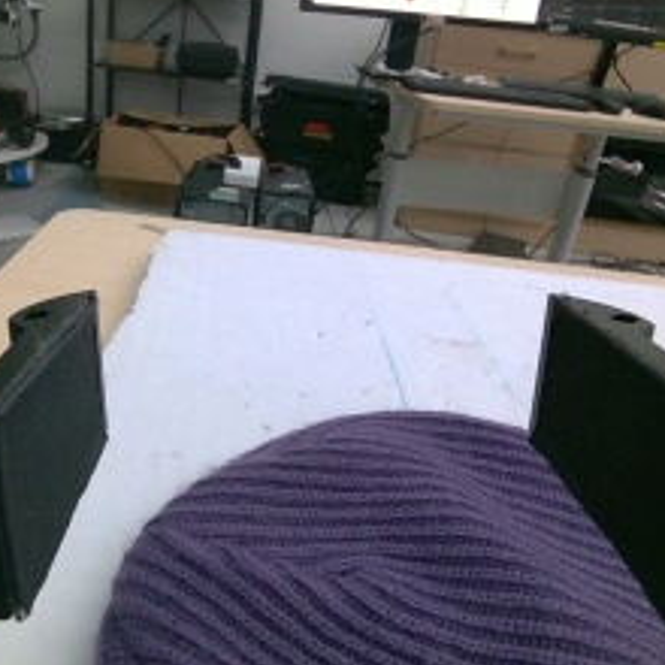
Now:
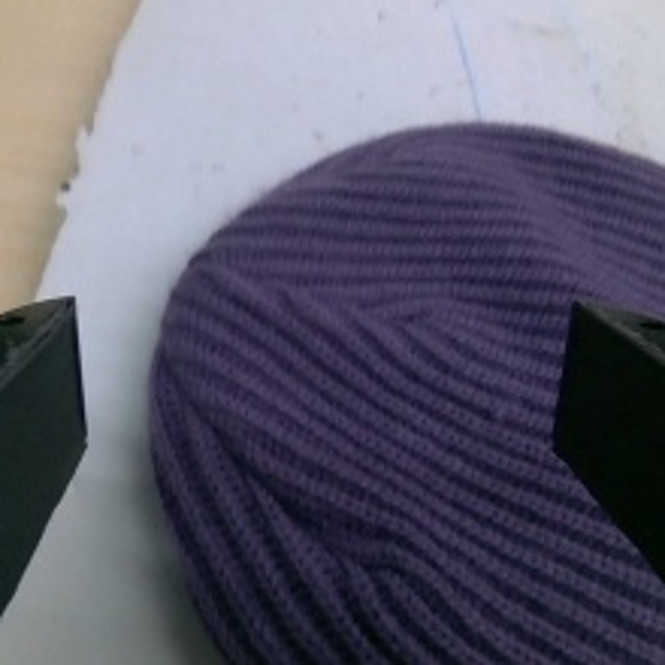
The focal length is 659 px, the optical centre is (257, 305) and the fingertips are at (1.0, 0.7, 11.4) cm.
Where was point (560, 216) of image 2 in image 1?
[475, 483]
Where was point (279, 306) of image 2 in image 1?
[222, 563]
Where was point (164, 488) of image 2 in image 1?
out of view
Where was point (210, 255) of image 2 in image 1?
[161, 520]
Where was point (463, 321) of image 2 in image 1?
[392, 575]
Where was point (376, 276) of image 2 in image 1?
[311, 537]
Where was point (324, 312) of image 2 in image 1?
[263, 567]
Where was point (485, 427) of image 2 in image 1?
out of view
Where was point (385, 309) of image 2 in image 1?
[319, 566]
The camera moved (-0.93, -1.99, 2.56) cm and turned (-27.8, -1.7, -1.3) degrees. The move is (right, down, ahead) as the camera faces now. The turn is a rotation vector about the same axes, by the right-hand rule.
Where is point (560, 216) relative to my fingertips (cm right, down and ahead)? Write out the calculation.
Match in image 1: (475, 483)
Lens distortion: small
With the camera's turn undone = (475, 483) rotated by (27.8, 1.7, 1.3) degrees = (494, 162)
Disparity in x = 494 - 560 = -66 px
Pixels from centre = 494 - 257 = 237 px
Depth = (focal length * move right - pixels from centre * move ahead) / disparity = (659 * (-0.93) - 237 * 2.56) / (-66) = (-612.87 - 606.72) / (-66) = -1219.59 / (-66) = 18.5 cm
Right of the camera = (x - centre x) * depth / focal length = (560 - 257) * 18.5 / 659 = 8.5 cm
Down from the camera = (y - centre y) * depth / focal length = (216 - 305) * 18.5 / 659 = -2.5 cm
From the fingertips = (right, down, depth) - fingertips = (8.5, -2.5, 18.5) - (1.0, 0.7, 11.4) = (7.5, -3.2, 7.1) cm
If I closed now, would that point be between the fingertips? no
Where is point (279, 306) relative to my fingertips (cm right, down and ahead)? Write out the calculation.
Match in image 1: (222, 563)
Lens distortion: small
With the camera's turn undone = (222, 563) rotated by (27.8, 1.7, 1.3) degrees = (242, 230)
Disparity in y = 230 - 306 = -76 px
Pixels from centre = 230 - 305 = -75 px
Depth = (focal length * move down - pixels from centre * move ahead) / disparity = (659 * (-1.99) - (-75) * 2.56) / (-76) = (-1311.41 - (-192)) / (-76) = -1119.41 / (-76) = 14.7 cm
Right of the camera = (x - centre x) * depth / focal length = (279 - 257) * 14.7 / 659 = 0.5 cm
Down from the camera = (y - centre y) * depth / focal length = (306 - 305) * 14.7 / 659 = 0.0 cm
From the fingertips = (right, down, depth) - fingertips = (0.5, 0.0, 14.7) - (1.0, 0.7, 11.4) = (-0.5, -0.7, 3.3) cm
If I closed now, would that point be between the fingertips? no
